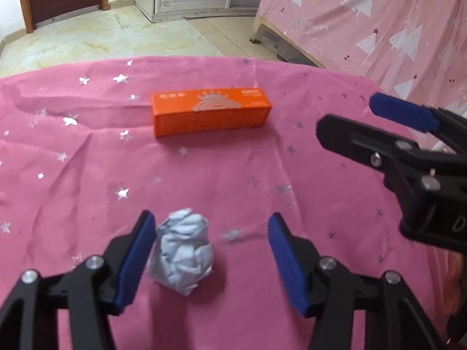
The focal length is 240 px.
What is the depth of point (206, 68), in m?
0.227
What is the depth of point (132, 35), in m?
1.628
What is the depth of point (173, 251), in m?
0.107
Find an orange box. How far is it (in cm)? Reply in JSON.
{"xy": [193, 110], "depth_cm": 16.0}
